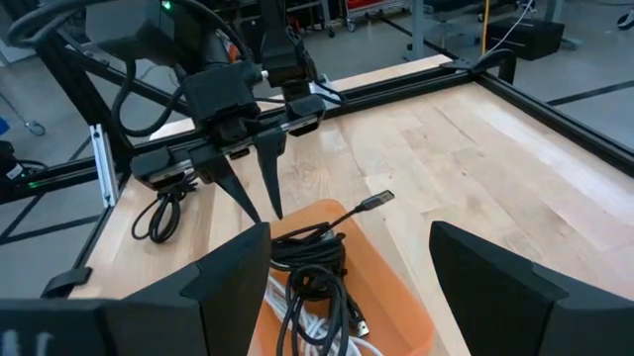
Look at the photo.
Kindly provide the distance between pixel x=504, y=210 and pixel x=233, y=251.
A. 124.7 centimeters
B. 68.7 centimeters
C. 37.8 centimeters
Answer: C
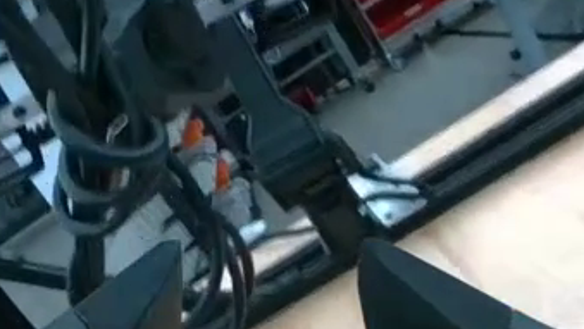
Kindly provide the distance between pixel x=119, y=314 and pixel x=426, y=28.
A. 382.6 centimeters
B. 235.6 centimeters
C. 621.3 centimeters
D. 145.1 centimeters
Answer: A
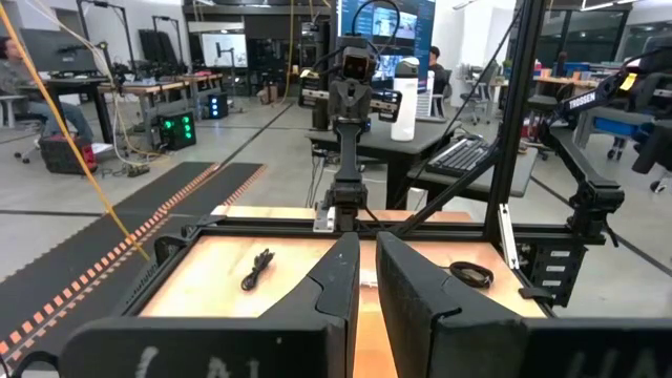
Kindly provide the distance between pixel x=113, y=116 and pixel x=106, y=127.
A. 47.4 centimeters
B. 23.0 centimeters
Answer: B
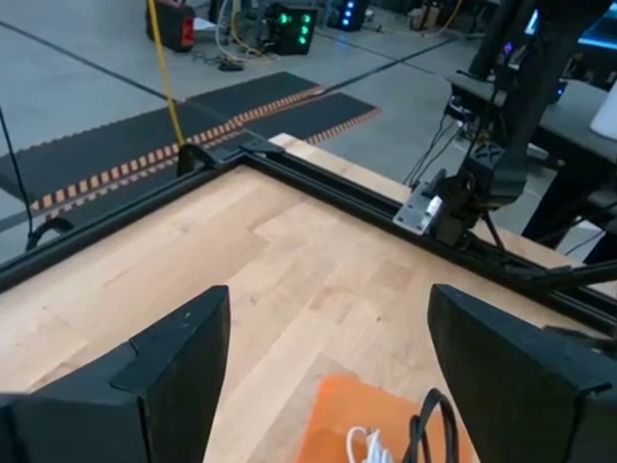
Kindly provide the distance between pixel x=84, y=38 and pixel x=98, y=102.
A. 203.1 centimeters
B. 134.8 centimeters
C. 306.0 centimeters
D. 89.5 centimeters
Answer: B
